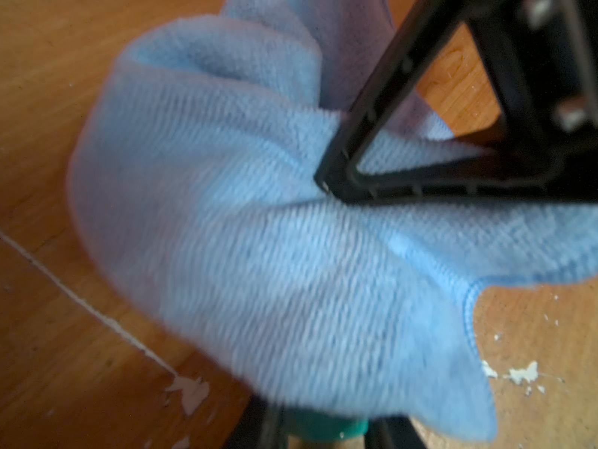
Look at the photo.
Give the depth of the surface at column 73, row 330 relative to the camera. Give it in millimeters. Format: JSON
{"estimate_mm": 96}
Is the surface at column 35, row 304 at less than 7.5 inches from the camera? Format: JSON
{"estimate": true}
